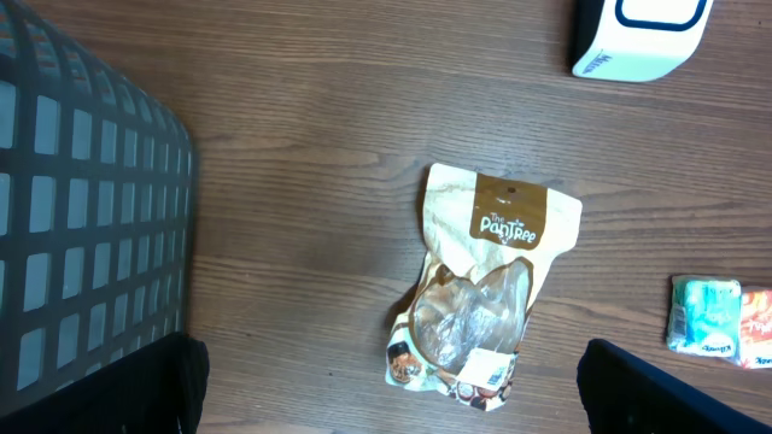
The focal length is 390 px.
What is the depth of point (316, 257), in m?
0.395
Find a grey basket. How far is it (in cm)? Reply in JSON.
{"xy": [100, 162], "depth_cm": 22.0}
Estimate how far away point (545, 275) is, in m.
0.392
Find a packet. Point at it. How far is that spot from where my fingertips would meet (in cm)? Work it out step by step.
Where the fingertips would meet: at (383, 356), depth ~ 9.5 cm
Packet: at (499, 222), depth ~ 34.8 cm
Ahead = object depth - fingertip depth = 34.8 - 9.5 = 25.3 cm
Right of the fingertips ~ 10.1 cm
Down from the fingertips ~ -3.0 cm
Total distance = sqrt(ahead**2 + right**2 + down**2) = sqrt(25.3**2 + 10.1**2 + (-3.0)**2) = 27.4 cm
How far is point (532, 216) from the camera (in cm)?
35.3
